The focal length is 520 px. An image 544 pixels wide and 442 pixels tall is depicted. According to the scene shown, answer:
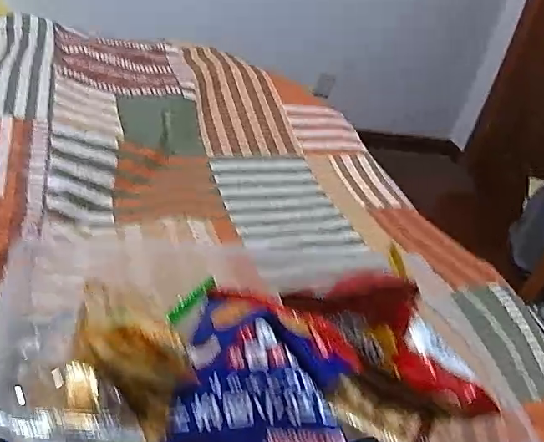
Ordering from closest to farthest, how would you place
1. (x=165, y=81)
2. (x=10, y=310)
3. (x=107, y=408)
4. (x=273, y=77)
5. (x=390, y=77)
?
1. (x=107, y=408)
2. (x=10, y=310)
3. (x=165, y=81)
4. (x=273, y=77)
5. (x=390, y=77)

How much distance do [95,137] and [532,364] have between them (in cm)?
47.7

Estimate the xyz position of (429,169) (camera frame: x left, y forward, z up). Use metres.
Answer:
(-0.714, 2.258, 0.250)

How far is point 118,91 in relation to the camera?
617mm

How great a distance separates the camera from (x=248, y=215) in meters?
0.536

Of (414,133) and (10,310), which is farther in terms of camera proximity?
(414,133)

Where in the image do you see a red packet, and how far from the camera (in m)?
(400, 348), 0.224 m

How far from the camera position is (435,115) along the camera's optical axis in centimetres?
230.2

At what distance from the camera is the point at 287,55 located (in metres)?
1.772

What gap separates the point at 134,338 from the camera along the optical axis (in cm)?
18.8

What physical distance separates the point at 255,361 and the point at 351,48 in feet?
6.069

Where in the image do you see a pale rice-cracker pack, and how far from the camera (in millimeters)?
(133, 348), 189 millimeters

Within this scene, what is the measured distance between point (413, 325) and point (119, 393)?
14.1 centimetres

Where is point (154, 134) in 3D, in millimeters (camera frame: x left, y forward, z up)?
(135, 592, 104)

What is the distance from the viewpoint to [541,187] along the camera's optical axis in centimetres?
175.3

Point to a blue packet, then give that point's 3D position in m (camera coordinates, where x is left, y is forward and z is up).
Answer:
(250, 390), at (0.008, 0.191, -0.065)

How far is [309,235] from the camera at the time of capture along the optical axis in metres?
0.517

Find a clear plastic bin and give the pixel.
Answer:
[500, 440]

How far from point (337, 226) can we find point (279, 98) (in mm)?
267

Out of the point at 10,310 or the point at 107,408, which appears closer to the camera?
the point at 107,408

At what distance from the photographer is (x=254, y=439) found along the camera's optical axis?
0.618ft
